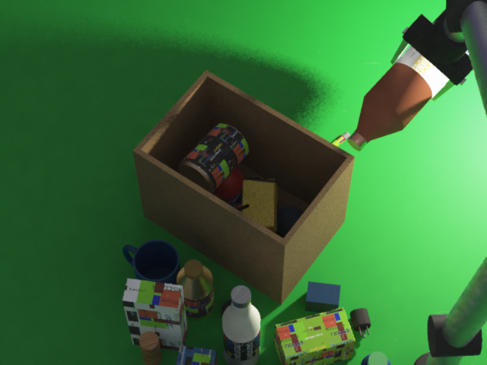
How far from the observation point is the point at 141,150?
1.743m

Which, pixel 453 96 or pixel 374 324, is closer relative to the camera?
pixel 374 324

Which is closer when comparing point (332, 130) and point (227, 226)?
point (227, 226)

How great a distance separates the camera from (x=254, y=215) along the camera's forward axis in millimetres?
1822

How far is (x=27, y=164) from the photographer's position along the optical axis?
198.9cm

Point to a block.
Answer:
(322, 297)

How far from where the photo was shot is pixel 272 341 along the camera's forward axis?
1.809 m

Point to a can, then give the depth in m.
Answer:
(214, 157), 1.784 m

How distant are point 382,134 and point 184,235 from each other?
15.19 inches

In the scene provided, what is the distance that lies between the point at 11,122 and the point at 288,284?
635mm

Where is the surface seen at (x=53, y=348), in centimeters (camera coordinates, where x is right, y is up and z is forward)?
(-31.9, -27.9, 180.3)

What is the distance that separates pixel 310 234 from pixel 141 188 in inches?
12.10

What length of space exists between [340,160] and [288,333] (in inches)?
11.58

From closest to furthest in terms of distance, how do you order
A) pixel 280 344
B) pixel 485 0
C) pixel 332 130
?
pixel 485 0 < pixel 280 344 < pixel 332 130

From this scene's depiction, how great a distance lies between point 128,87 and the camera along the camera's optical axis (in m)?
2.079

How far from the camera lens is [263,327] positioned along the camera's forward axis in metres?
1.821

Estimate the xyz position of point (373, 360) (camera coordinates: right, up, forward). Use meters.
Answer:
(0.203, -0.278, 1.679)

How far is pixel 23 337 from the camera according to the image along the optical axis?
1814mm

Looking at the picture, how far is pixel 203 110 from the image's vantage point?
1.885 m
